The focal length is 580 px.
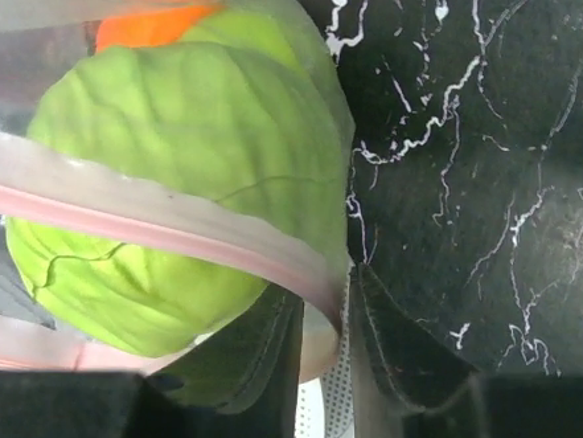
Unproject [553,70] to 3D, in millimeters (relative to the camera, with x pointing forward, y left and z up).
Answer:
(243, -116, 65)

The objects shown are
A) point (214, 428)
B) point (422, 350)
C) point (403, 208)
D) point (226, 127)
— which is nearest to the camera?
point (214, 428)

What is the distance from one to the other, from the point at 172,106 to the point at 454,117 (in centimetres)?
16.9

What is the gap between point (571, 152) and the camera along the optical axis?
0.246 m

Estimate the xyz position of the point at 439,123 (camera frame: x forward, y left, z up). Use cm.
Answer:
(27.7, -7.3, 4.7)

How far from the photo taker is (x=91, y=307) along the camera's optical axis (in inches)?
5.80

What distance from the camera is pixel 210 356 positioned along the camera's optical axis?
0.087 meters

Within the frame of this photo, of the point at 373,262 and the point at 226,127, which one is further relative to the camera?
the point at 373,262

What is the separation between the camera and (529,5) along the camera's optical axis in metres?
0.242

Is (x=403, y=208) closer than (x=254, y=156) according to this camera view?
No

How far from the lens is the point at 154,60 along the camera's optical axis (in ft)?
0.503

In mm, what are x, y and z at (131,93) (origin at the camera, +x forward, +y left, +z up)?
(145, 39, 31)

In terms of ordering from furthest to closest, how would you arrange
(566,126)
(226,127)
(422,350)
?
(566,126), (226,127), (422,350)

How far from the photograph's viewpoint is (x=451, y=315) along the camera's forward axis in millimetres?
297

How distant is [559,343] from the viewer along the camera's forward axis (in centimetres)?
26.9

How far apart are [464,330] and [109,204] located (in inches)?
9.07

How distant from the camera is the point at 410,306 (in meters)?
0.310

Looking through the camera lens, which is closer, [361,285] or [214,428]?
[214,428]

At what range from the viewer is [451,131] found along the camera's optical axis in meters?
0.275

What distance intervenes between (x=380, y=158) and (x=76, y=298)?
190 millimetres

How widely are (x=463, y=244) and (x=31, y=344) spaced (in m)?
0.196

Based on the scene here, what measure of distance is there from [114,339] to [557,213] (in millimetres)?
199

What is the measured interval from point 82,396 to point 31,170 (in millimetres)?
83
